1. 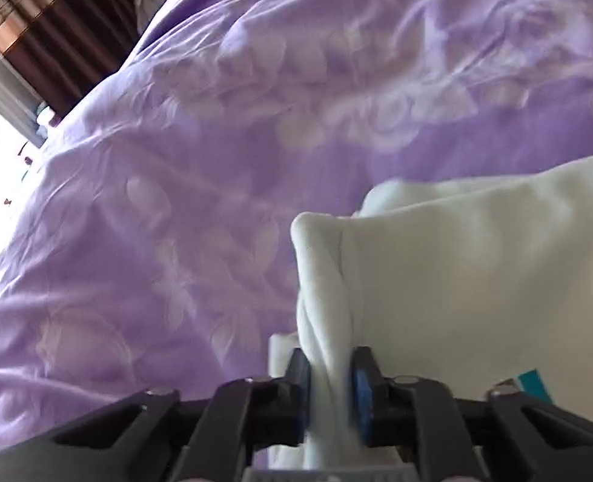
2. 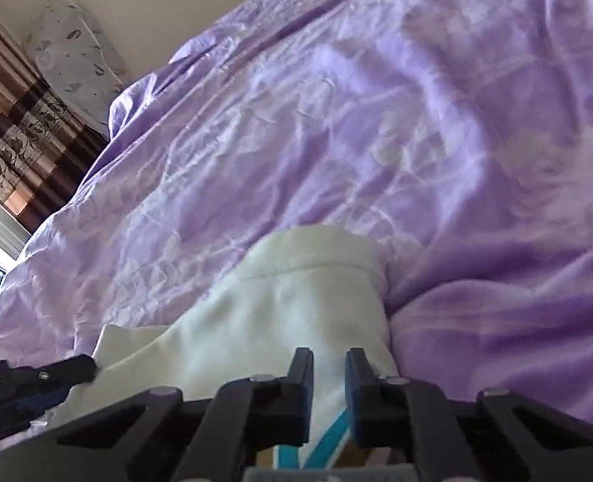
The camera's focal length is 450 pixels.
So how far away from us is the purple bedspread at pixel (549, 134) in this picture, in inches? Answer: Approximately 8.2 inches
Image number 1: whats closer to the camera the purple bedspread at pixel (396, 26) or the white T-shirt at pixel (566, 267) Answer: The white T-shirt
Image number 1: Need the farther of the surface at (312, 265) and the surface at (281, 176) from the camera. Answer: The surface at (281, 176)
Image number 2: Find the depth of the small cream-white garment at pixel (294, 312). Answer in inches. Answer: Approximately 6.7 inches
